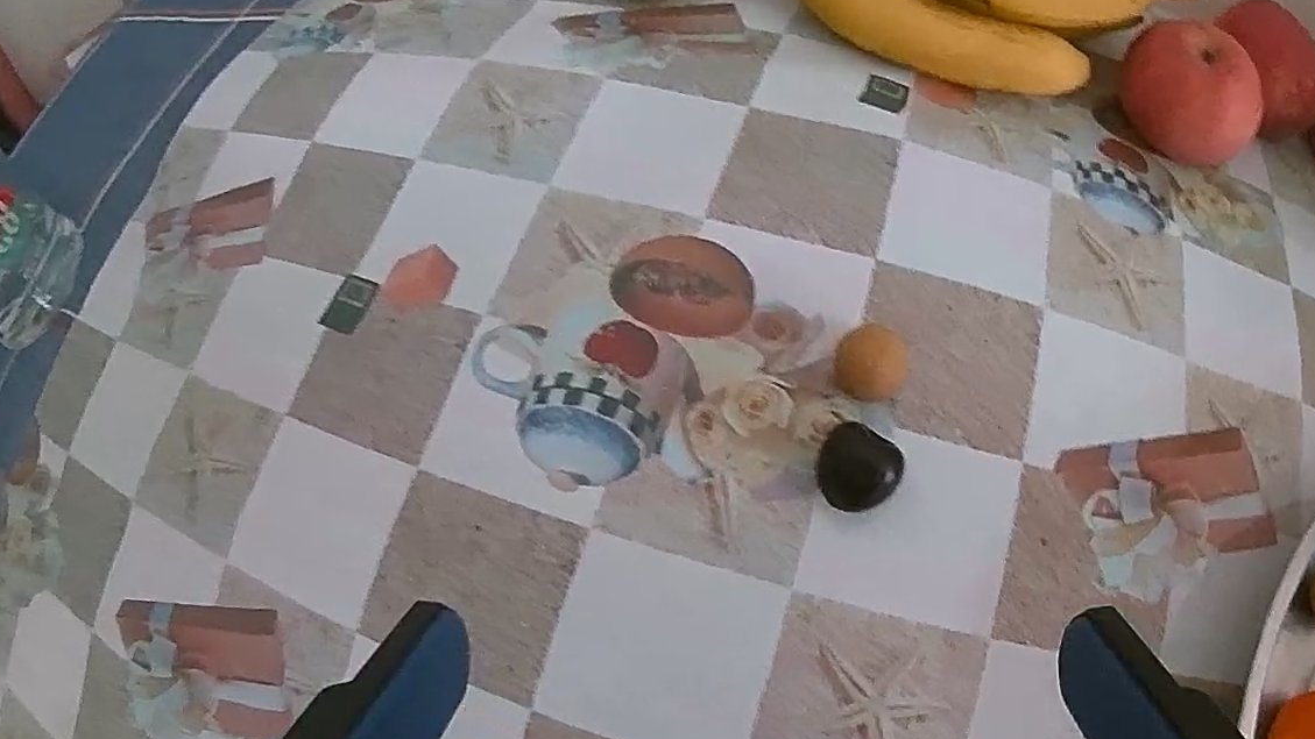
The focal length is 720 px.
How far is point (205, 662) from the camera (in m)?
0.195
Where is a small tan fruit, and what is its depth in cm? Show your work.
Location: (868, 363)
Edge pixels: (858, 401), (883, 326)
Span in pixels = √((883 - 858)² + (401 - 326)²) = 79 px
Actual span ≈ 2.6 cm
Depth = focal length · actual span / span in pixels = 720 · 2.6 / 79 = 23.7 cm
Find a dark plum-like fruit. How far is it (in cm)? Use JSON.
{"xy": [857, 467], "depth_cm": 21.6}
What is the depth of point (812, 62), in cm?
30.7
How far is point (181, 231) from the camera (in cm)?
26.7
